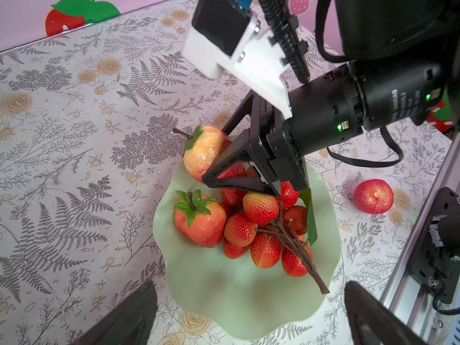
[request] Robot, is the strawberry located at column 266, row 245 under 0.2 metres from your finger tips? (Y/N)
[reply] Y
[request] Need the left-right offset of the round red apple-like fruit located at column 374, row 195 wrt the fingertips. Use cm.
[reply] 18.8 centimetres to the right.
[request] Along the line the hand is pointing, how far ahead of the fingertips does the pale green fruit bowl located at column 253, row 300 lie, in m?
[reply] 0.082 metres or so.
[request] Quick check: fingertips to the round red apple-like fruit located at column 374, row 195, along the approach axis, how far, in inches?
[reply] Close to 7.5 inches.
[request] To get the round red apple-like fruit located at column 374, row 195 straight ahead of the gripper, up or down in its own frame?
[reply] You'd move down.
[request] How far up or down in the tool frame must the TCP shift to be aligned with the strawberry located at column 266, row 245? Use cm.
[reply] Move the gripper 7.3 centimetres down.
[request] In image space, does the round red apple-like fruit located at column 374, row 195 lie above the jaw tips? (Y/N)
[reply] Y.
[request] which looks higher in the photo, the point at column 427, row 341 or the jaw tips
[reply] The jaw tips are higher in the photo.
